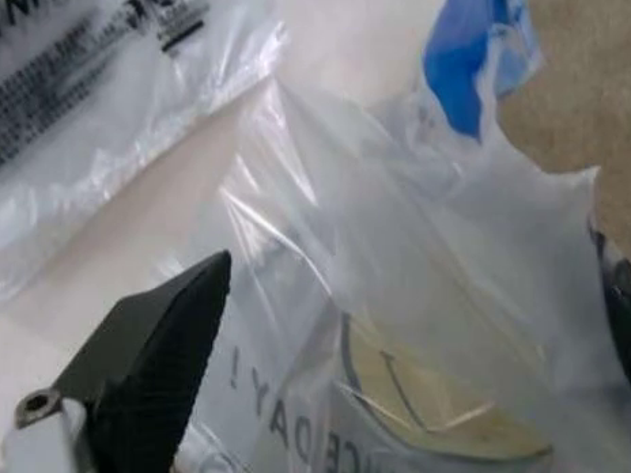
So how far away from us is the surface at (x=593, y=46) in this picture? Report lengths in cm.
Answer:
around 58.8 cm
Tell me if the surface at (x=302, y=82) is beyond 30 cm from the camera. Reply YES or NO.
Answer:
YES
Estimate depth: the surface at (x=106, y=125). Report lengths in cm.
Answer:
around 37.2 cm
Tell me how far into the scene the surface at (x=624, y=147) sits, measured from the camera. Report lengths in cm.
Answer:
around 49.4 cm
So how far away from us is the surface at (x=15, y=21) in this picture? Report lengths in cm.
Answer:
around 32.1 cm
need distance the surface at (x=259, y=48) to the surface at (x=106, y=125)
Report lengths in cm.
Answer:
around 13.2 cm
